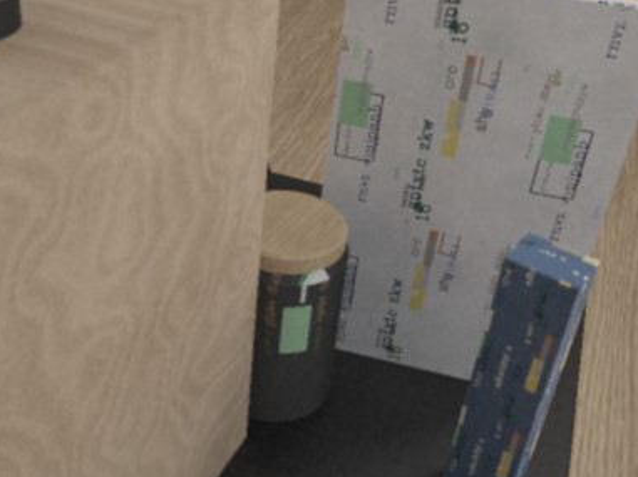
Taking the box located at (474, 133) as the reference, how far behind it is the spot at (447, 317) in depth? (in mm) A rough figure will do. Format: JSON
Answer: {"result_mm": 86}
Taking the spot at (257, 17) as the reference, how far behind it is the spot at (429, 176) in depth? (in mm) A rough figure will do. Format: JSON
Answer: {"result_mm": 183}
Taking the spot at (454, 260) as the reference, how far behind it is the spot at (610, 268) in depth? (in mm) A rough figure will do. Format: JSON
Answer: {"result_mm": 1371}
